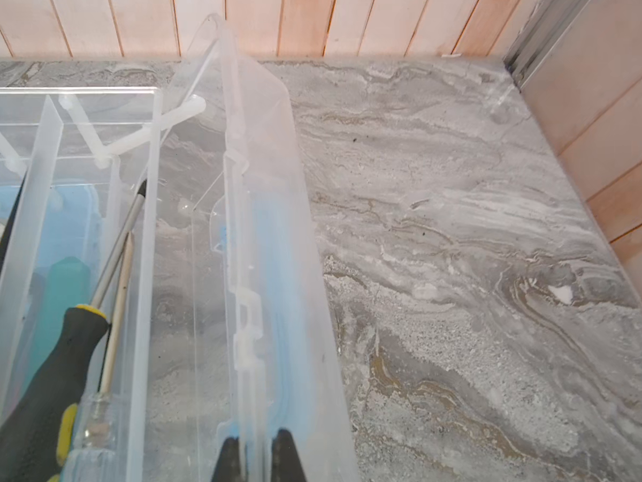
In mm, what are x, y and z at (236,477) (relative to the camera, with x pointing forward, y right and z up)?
(73, -18, -47)

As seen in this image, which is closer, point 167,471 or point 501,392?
point 167,471

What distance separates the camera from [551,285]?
15.37 inches

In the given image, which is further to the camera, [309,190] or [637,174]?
[637,174]

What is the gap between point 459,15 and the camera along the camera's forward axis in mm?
529

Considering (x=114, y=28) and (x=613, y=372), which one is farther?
(x=114, y=28)

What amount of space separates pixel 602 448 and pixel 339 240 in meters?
0.25

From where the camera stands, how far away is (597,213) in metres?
0.52

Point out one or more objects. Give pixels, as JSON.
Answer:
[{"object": "clear lid", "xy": [259, 158]}]

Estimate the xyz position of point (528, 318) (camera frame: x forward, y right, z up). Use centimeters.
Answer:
(36.6, 18.0, -6.6)

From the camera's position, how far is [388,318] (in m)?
0.33

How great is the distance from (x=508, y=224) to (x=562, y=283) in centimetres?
6.8

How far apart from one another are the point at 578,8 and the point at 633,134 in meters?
0.17

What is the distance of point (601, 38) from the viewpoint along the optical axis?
0.51m

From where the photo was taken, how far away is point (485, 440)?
304 millimetres

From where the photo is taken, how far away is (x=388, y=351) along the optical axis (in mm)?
319

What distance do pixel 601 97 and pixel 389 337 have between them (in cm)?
40.1

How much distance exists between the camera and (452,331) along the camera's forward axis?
342 millimetres
